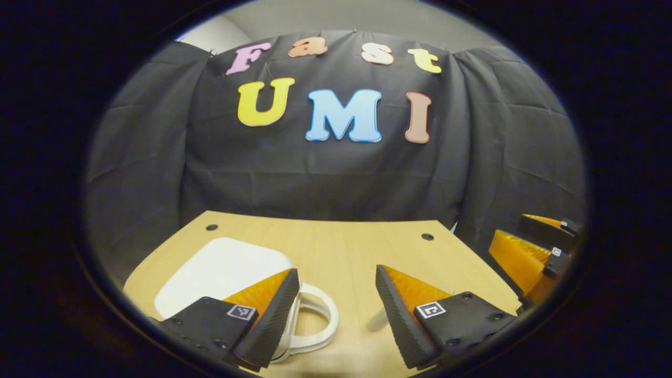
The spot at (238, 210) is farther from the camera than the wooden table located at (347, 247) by 44.5 centimetres.
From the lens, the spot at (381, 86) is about 81.9 centimetres away.
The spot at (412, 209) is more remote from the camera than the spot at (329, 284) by 54.2 centimetres.
